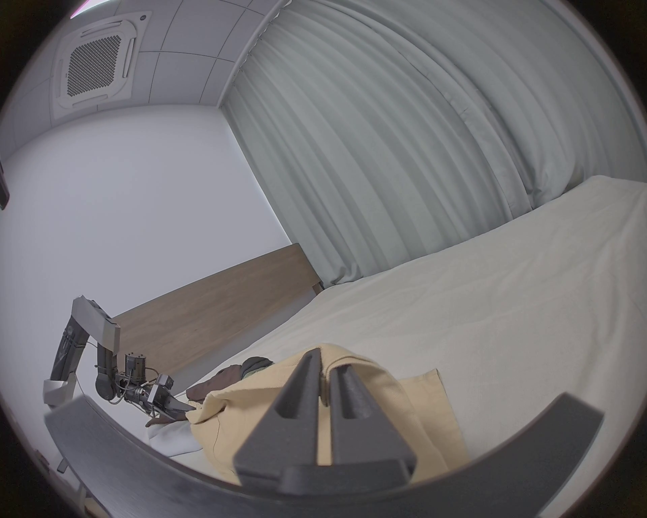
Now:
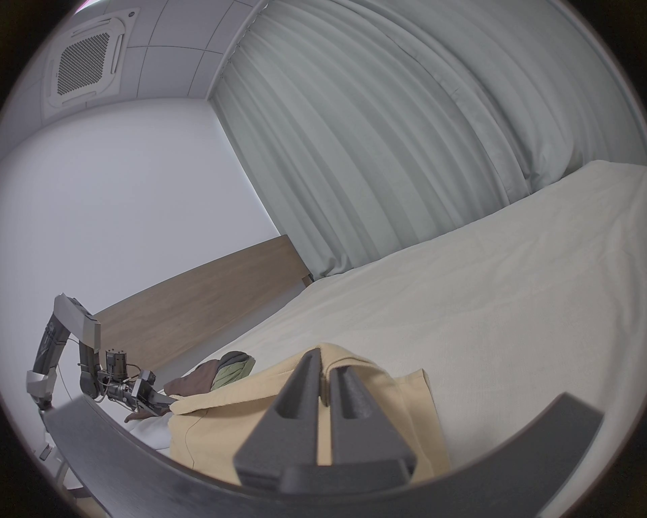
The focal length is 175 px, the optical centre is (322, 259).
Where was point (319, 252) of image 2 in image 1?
[330, 260]
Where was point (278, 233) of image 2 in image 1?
[290, 241]
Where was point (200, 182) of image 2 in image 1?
[214, 190]
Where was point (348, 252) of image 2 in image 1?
[358, 261]
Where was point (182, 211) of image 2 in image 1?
[197, 219]
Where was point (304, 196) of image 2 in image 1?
[316, 207]
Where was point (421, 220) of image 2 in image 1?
[429, 233]
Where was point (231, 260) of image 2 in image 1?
[245, 268]
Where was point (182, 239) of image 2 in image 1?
[198, 247]
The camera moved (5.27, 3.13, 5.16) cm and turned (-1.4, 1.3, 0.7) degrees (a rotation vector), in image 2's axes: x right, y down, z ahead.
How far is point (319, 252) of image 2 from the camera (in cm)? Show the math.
In image 1: (330, 260)
Lens distortion: small
Without the rotation = (330, 260) rotated by (1.4, -1.3, -0.7) degrees = (326, 256)
Disparity in x = 326 - 319 = 7 px, too small to triangulate
Estimated depth ~ 130.0 cm
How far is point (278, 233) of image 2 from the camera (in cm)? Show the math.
In image 1: (290, 241)
Lens distortion: small
Without the rotation = (290, 241) rotated by (1.4, -1.3, -0.7) degrees = (286, 237)
Disparity in x = 286 - 278 = 8 px, too small to triangulate
Estimated depth ~ 147.7 cm
